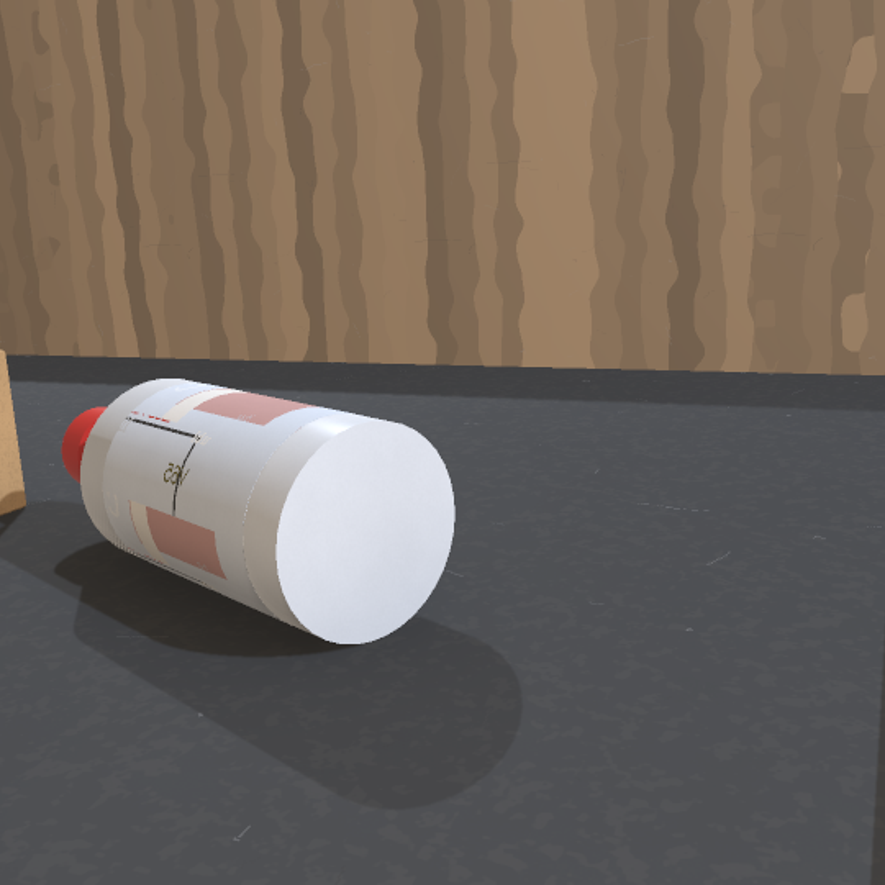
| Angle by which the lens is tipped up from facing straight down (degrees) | 76° |
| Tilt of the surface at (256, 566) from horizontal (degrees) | 84° |
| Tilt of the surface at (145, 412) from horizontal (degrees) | 34° |
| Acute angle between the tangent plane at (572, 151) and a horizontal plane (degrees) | 90° |
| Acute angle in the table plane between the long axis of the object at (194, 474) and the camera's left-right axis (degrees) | 48° |
